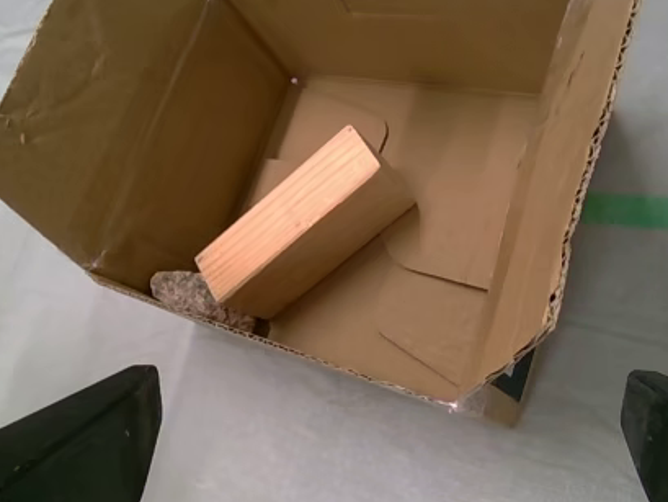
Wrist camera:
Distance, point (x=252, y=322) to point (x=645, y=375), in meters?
around 0.318 m
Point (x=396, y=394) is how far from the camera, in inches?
around 14.3 in
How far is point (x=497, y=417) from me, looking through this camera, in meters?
around 0.336 m
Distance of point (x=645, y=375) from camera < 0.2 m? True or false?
true
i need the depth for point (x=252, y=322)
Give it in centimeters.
around 40.2 cm
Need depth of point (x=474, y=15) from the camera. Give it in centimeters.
around 33.6 cm
